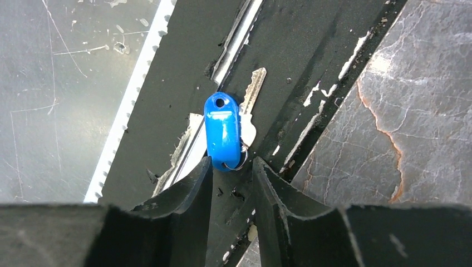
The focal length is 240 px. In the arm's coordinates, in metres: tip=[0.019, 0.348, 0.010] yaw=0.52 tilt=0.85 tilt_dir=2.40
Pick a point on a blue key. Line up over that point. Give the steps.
Blue key: pixel (221, 117)
Where the gripper would land: (232, 161)
Gap right in the image ≈ -0.004 m
Gap up in the image ≈ 0.027 m
Image right, in the arm's axes = (cos(yaw), sin(yaw)) = (cos(0.52), sin(0.52)) = (0.868, 0.497)
Image up, in the arm's axes = (-sin(yaw), cos(yaw)) = (-0.497, 0.868)
Move = gap right · image right + gap up · image up = -0.004 · (0.868, 0.497) + 0.027 · (-0.497, 0.868) = (-0.017, 0.021) m
Target = tip + move = (0.019, 0.348) + (-0.017, 0.021) = (0.002, 0.369) m
Distance to move = √((-0.017)² + 0.021²) = 0.027 m
Lined up before moving (within 0.02 m)? 0.027 ≥ 0.02, so no
